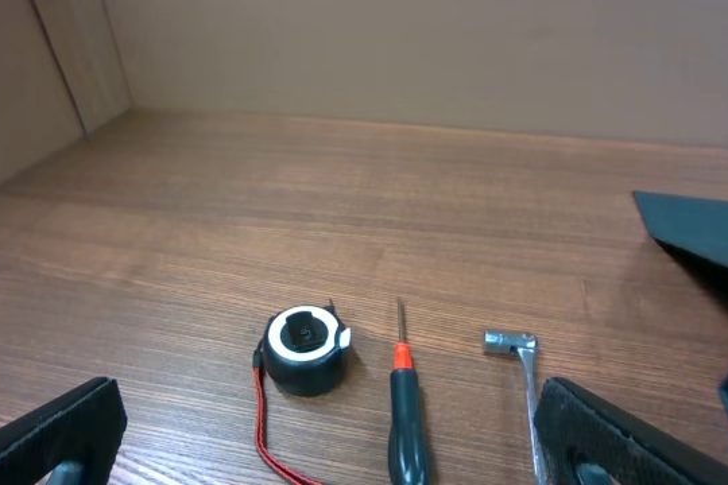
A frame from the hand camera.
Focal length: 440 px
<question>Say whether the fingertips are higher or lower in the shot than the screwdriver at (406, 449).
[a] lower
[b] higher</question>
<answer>[b]</answer>
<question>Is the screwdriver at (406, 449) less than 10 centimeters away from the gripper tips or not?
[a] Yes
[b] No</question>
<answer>[b]</answer>
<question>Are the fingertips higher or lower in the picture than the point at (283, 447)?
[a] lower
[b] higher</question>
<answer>[b]</answer>
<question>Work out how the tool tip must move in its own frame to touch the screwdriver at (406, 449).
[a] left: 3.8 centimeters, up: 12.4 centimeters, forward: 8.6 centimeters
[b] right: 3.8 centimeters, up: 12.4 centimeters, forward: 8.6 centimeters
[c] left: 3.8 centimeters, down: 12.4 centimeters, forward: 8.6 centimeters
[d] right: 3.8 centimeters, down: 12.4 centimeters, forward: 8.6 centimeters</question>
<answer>[d]</answer>
